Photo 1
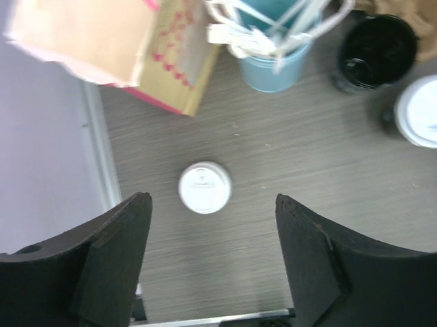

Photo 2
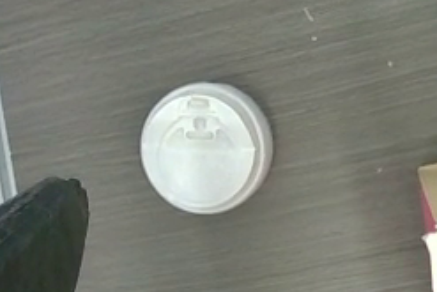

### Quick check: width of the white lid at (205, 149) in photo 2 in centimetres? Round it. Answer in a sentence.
A grasp on the white lid at (205, 149) in photo 2 requires a jaw opening of about 9 centimeters.

